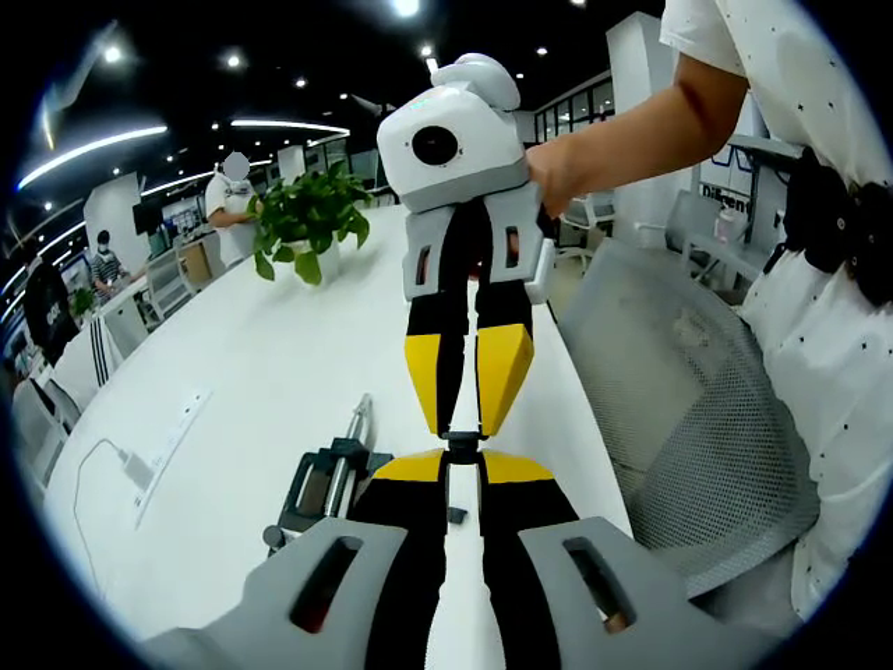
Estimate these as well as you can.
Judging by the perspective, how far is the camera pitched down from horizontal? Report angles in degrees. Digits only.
34
